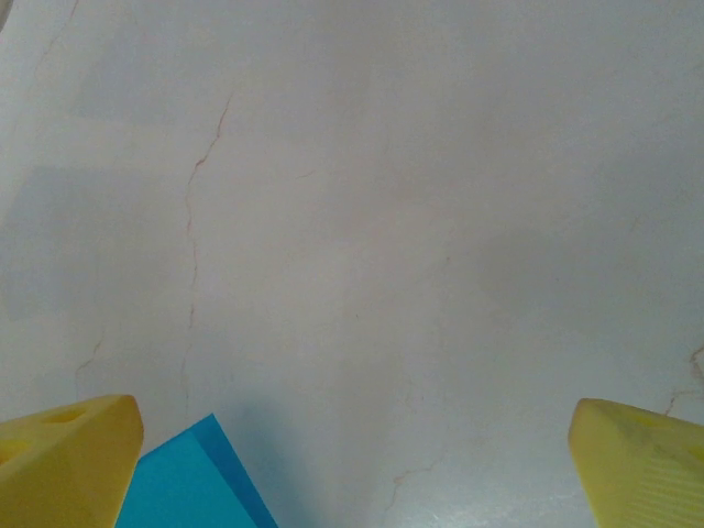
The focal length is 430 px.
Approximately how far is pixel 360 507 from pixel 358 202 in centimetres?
16.3

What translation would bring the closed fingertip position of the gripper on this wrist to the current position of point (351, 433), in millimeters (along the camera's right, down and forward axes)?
(-1, 56, 135)

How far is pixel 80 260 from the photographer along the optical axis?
35.5 centimetres

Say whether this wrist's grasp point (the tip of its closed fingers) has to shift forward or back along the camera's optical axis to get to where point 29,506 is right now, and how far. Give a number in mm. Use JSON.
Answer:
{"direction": "back", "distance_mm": 29}

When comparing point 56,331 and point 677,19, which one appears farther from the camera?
point 56,331

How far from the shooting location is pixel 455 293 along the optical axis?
0.613ft

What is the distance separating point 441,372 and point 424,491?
6.4cm

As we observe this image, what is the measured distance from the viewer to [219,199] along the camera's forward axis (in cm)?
25.7

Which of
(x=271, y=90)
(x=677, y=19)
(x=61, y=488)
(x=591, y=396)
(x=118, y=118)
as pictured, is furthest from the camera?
(x=118, y=118)

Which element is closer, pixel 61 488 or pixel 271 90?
pixel 61 488

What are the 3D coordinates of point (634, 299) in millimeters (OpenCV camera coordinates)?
(101, 13, 152)

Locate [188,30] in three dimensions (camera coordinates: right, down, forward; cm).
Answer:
(-9.4, -13.7, 25.1)

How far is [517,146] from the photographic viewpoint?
0.543 feet

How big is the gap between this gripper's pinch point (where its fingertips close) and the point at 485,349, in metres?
0.106

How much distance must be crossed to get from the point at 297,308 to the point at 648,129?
0.173 m

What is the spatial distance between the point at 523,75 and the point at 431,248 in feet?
0.249

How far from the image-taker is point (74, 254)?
0.359 meters

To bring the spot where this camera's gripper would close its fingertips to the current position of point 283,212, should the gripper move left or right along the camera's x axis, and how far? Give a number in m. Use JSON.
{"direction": "left", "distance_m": 0.037}

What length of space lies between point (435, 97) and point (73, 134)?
298 mm

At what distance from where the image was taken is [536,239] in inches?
6.55

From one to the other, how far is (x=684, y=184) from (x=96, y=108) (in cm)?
35.2

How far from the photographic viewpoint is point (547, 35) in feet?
0.507

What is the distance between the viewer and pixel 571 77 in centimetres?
15.2

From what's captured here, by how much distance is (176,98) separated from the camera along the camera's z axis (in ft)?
0.868

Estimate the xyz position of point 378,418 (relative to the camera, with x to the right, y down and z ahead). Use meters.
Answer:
(0.015, 0.078, 0.218)

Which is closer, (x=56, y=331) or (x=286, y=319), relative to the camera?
(x=286, y=319)

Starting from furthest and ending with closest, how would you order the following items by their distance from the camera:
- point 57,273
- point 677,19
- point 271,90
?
point 57,273 → point 271,90 → point 677,19
